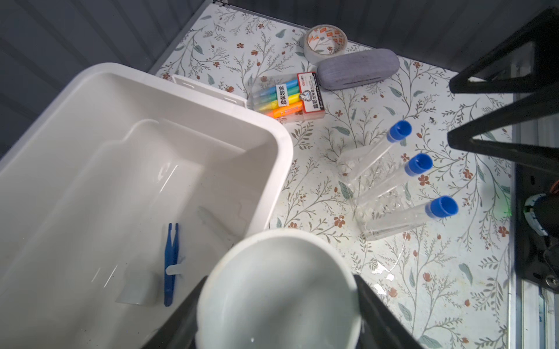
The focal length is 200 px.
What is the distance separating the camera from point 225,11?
1.594ft

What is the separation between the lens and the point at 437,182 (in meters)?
0.34

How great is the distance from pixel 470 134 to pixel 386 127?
9.12 inches

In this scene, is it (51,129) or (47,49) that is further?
(47,49)

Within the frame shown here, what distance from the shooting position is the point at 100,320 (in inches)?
10.88

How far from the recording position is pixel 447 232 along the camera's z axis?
0.31 meters

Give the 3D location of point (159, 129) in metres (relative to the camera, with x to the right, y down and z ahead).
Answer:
(-0.169, -0.060, 0.275)

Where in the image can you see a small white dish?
[272,272]

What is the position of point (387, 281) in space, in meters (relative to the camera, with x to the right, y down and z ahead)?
(0.157, 0.147, 0.287)

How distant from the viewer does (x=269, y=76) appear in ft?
1.36

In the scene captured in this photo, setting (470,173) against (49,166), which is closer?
(49,166)

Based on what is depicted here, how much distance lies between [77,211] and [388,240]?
1.362 ft

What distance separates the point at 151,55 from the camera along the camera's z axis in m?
0.45

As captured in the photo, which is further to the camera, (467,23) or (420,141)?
(467,23)

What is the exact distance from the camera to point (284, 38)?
45.2cm

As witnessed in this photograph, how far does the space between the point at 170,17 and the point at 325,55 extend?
37.4 cm

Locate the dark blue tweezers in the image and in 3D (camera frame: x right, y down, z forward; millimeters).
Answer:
[171,262], at (-161, 122, 291)

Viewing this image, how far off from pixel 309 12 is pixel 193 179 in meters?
0.48

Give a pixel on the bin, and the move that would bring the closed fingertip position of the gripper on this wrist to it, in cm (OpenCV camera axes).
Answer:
(90, 151), offset (-21.4, -7.5, 12.8)

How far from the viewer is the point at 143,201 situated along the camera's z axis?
1.059 feet
